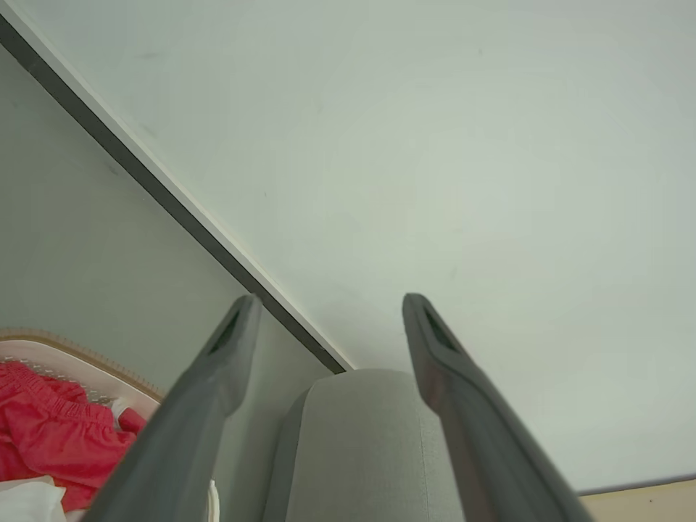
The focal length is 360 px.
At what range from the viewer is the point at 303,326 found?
0.896 metres

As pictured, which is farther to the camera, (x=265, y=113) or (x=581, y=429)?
(x=581, y=429)

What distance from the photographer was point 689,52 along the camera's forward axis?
1.692 feet

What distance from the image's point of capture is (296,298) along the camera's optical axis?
33.52 inches

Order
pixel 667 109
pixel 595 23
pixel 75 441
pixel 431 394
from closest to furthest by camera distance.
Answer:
pixel 431 394, pixel 75 441, pixel 595 23, pixel 667 109

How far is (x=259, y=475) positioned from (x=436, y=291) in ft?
1.756

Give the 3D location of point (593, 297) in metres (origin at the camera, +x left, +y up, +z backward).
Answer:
(-0.542, -0.082, -0.807)

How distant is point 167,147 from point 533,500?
718 millimetres

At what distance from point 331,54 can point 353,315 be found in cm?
56.6

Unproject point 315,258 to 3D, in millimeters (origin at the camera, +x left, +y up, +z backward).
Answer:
(72, 6, -775)

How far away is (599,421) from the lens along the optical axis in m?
1.118

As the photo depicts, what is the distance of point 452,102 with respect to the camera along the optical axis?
1.884ft

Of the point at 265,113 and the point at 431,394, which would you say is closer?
the point at 431,394

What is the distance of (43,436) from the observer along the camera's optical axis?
0.925 feet

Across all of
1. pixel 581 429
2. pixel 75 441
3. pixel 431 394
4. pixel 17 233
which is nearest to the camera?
pixel 431 394

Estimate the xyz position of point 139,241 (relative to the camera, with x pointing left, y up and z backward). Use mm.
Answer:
(381, 37, -620)

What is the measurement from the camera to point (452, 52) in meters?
0.532

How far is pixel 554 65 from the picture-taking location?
1.763ft

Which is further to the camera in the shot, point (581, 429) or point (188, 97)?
point (581, 429)

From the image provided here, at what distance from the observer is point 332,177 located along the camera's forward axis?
0.657 m

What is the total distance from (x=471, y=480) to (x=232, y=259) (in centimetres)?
76.8

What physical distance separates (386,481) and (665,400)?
100.6cm

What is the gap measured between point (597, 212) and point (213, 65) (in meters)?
0.716
